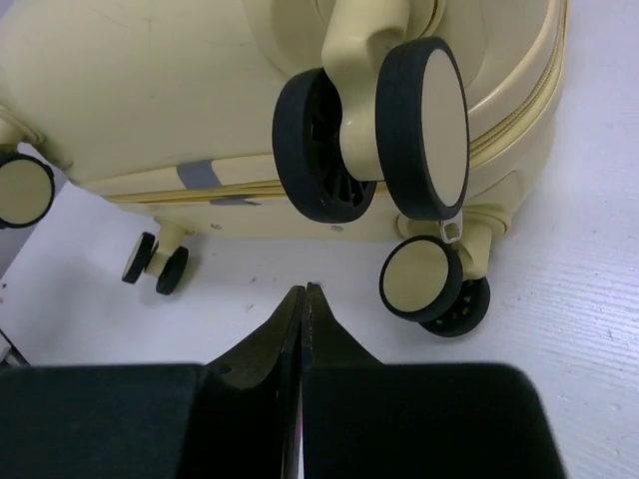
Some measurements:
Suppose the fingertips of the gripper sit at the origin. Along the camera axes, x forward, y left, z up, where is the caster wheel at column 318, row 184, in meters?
(-0.027, -0.004, 0.037)
